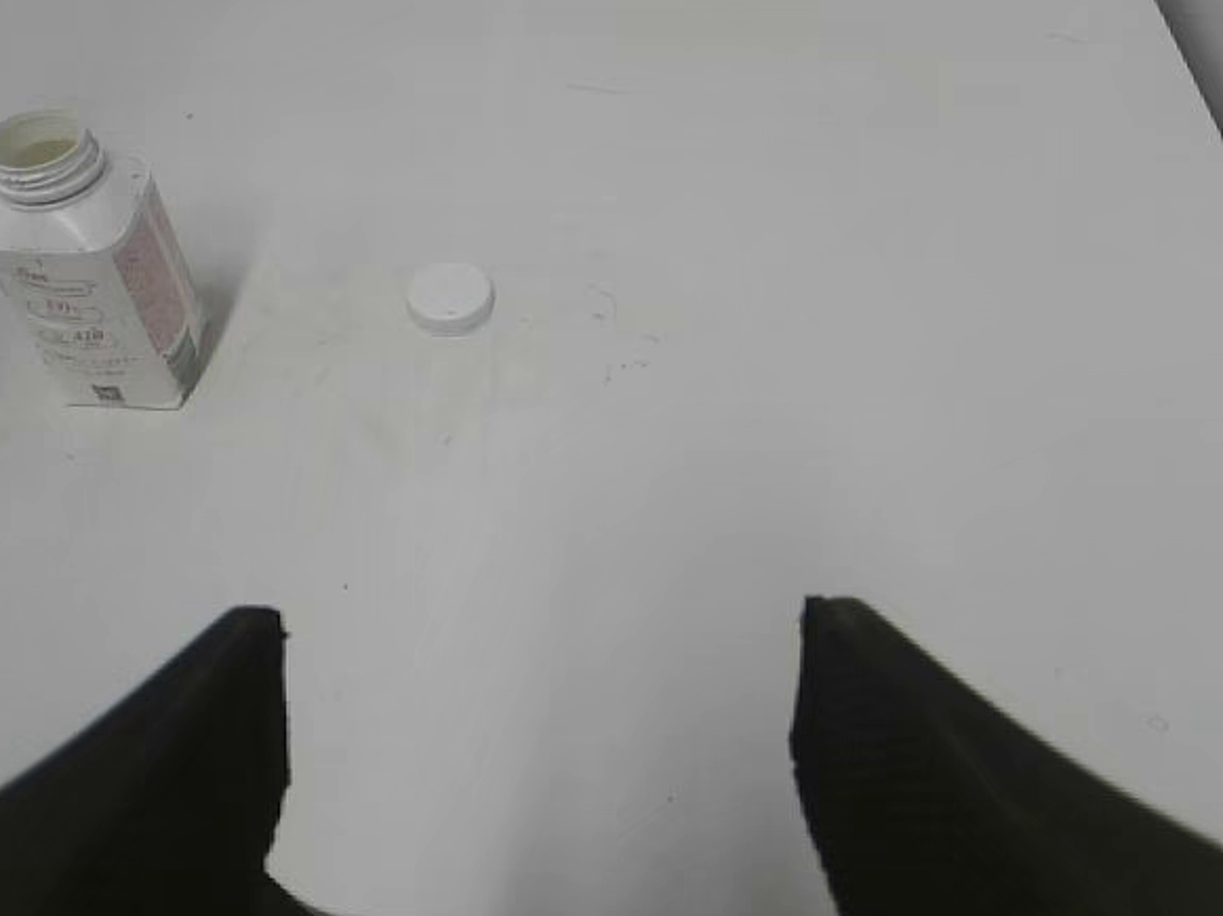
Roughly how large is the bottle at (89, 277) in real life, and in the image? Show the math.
True size ≈ 12.4 cm
Edges: (26, 114), (139, 406)
Size in the image = √((139 - 26)² + (406 - 114)²) = 313 px
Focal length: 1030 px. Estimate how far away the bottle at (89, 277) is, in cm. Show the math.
Distance = focal length × true size / size in the image = 1030 × 12.4 / 313 = 40.8 cm
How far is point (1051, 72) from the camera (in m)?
0.580
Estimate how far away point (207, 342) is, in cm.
47.0
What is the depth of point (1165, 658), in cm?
36.9
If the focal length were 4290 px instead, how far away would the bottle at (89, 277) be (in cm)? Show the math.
Distance = focal length × true size / size in the image = 4290 × 12.4 / 313 = 170.0 cm
